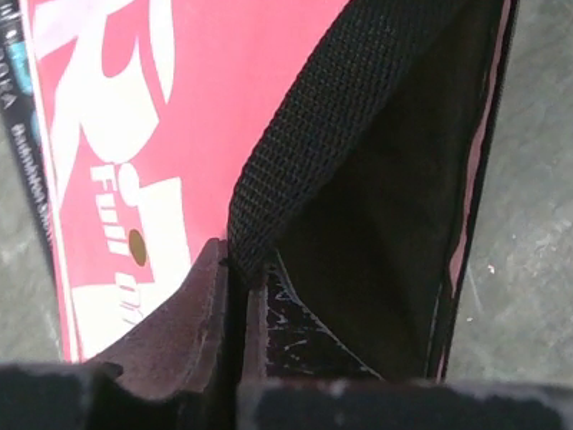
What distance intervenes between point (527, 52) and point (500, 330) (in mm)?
140

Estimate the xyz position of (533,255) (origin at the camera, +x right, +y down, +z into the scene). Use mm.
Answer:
(121, 20, 307)

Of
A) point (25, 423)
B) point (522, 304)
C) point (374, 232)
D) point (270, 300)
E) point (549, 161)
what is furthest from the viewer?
point (522, 304)

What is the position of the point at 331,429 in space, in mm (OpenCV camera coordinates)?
(2, 11, 33)

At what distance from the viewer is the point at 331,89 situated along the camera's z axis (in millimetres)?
124

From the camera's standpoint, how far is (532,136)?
29.1cm

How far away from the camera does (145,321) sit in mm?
94

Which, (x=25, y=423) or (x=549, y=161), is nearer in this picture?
(x=25, y=423)

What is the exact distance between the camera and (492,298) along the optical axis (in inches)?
12.56

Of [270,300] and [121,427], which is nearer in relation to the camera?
[121,427]

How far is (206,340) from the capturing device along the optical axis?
0.088 metres

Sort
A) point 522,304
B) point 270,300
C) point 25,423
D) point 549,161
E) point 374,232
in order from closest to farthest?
1. point 25,423
2. point 270,300
3. point 374,232
4. point 549,161
5. point 522,304

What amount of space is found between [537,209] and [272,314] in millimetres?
238

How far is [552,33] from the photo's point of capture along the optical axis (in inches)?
10.87

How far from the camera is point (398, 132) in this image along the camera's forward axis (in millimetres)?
256

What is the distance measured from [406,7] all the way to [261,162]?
1.75 inches

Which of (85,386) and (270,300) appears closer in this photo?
(85,386)

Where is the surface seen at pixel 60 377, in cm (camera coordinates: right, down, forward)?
(-1.3, 0.9, 3.5)

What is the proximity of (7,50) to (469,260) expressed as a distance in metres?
0.243

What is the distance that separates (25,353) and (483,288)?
29.3 centimetres

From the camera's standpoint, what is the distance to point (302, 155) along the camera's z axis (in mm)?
125

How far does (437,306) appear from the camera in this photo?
0.837 ft
